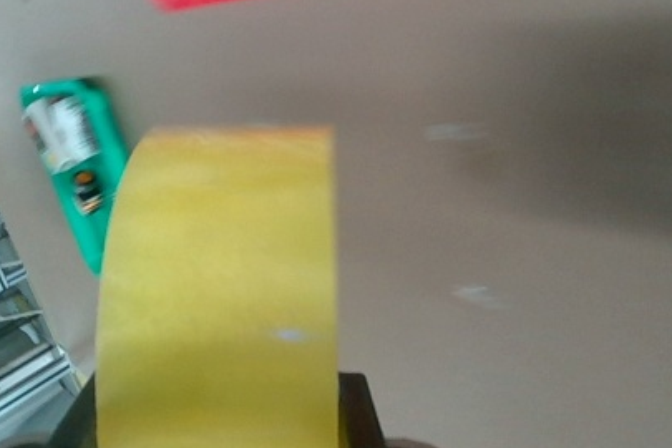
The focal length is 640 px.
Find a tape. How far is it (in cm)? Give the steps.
Pixel: (214, 342)
Edge pixels: (97, 340), (336, 340)
Apparent size = 336 - 97 = 239 px
Physical size ≈ 5.3 cm
Distance = focal length × physical size / apparent size = 640 × 5.3 / 239 = 14.2 cm
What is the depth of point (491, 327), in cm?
48.0
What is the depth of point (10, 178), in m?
1.36
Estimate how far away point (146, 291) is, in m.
0.15
